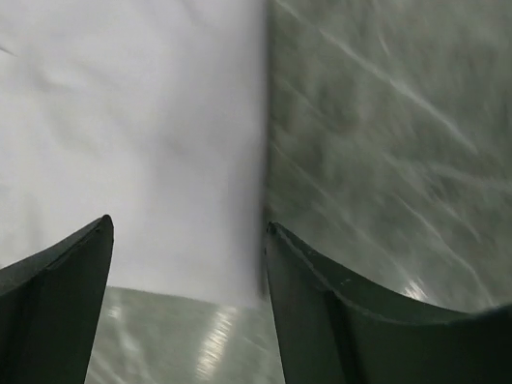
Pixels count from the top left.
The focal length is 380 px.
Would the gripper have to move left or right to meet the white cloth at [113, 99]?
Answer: Left.
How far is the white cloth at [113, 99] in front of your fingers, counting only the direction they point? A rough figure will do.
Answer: 15 centimetres.
